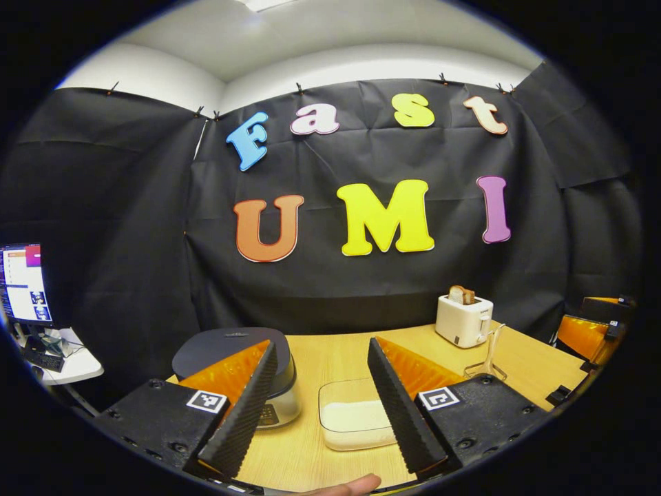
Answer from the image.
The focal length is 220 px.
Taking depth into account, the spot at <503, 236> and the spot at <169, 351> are 59.2 inches apart.
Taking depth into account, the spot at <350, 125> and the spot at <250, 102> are 25.4 inches apart.
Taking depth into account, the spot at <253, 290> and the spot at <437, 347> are 27.7 inches apart.
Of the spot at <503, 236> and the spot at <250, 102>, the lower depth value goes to the spot at <503, 236>.
